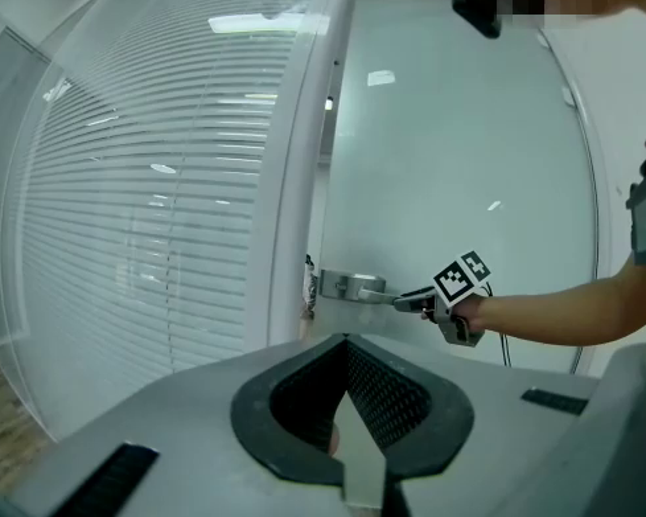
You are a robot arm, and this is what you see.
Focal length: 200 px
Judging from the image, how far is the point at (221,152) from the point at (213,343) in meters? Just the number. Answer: 0.367
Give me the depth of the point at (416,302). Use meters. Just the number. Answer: 0.370
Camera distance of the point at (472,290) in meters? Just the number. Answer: 0.278
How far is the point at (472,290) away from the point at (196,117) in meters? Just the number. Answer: 0.607
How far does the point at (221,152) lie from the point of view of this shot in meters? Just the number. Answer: 0.320
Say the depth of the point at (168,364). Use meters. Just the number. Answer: 0.378
